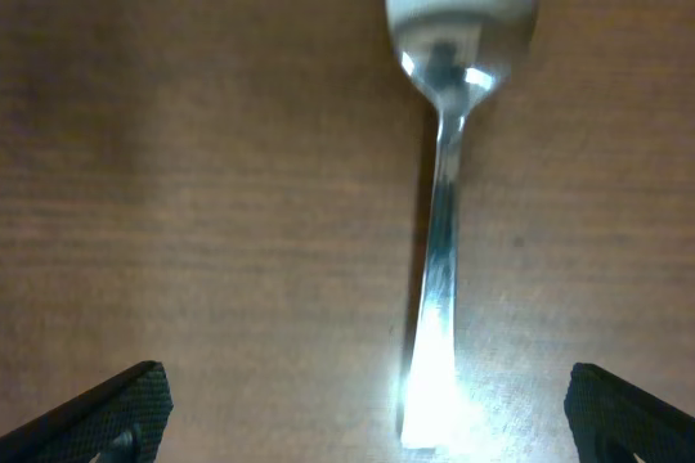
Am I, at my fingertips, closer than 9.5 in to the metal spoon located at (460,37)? yep
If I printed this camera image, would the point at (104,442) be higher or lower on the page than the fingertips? lower
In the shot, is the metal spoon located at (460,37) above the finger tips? yep
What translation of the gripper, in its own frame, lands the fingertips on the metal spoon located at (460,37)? right: 1.1 in, then up: 2.8 in, then forward: 2.3 in
